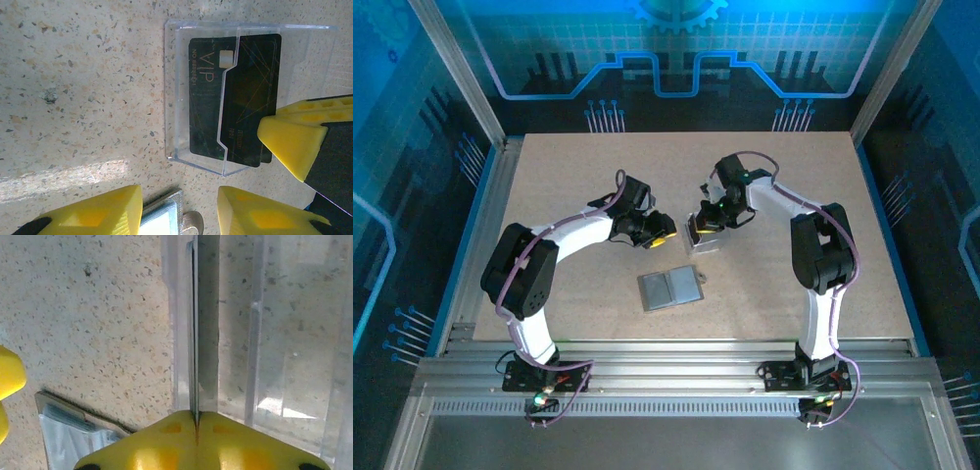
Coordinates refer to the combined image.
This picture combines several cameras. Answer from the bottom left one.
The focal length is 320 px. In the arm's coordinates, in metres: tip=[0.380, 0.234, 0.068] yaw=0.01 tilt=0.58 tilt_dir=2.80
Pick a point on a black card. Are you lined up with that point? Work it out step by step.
Black card: at (194, 322)
Going straight down, the gripper lands at: (265, 358)
Error right in the picture ~ -0.007 m
Error up in the picture ~ 0.029 m
Picture right, in the arm's axes = (cos(yaw), sin(yaw)) = (cos(0.01), sin(0.01)) = (1.000, 0.010)
Picture up, in the arm's axes = (-sin(yaw), cos(yaw)) = (-0.010, 1.000)
Move = error right * picture right + error up * picture up = -0.007 * (1.000, 0.010) + 0.029 * (-0.010, 1.000) = (-0.007, 0.029) m
Goal = tip + move = (0.380, 0.234) + (-0.007, 0.029) = (0.373, 0.263) m
Distance to move = sqrt((-0.007)**2 + 0.029**2) = 0.030 m
Lined up (within 0.02 m)? 0.030 >= 0.02, so no
